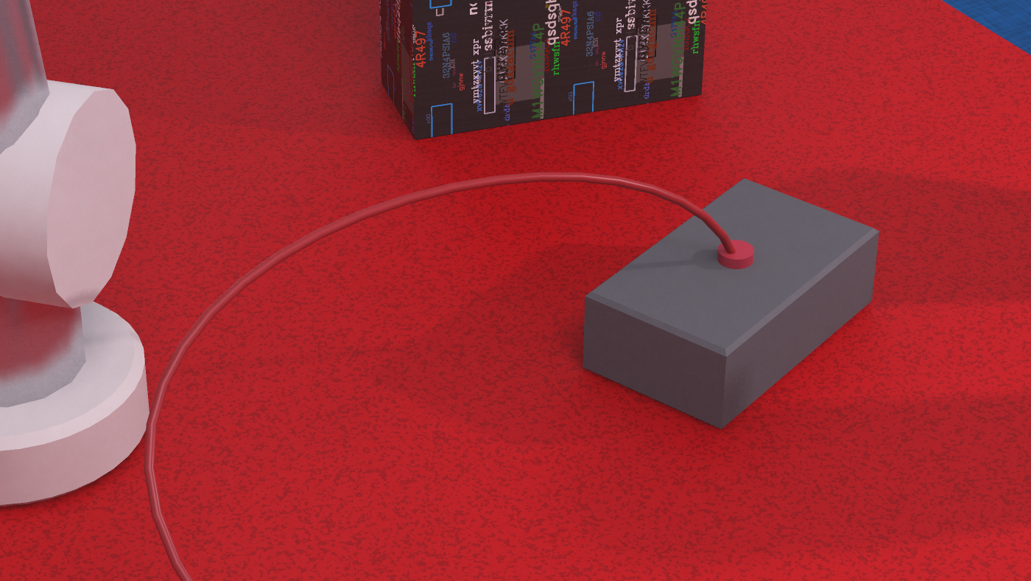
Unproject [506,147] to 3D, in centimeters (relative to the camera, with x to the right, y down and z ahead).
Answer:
(-0.5, -7.1, 125.4)

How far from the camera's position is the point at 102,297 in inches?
44.89

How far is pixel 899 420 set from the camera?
1.07m

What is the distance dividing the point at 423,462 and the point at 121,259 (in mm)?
210

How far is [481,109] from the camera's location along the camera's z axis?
1.26 m

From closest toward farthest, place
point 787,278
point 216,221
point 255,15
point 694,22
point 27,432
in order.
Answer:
point 27,432, point 787,278, point 216,221, point 694,22, point 255,15

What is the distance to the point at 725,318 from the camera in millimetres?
1058

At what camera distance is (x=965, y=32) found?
1.36m

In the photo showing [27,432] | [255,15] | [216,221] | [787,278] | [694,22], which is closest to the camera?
[27,432]

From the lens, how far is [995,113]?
1.29 metres

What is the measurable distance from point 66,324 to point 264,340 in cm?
12.4

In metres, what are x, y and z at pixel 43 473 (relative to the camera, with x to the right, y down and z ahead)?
(-0.189, 0.073, 1.006)

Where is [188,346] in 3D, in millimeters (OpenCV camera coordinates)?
(-120, 20, 923)

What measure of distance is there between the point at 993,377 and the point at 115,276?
399 millimetres

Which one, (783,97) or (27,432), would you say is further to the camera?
(783,97)

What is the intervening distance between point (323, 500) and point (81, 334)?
0.396ft

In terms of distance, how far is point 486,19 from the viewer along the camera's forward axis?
1234 mm

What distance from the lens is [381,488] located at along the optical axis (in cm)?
102.6

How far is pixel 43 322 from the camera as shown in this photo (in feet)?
3.28

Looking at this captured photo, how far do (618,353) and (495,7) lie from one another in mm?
233

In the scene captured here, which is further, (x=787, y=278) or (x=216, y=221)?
(x=216, y=221)

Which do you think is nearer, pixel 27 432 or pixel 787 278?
pixel 27 432

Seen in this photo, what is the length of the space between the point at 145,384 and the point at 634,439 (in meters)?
0.21
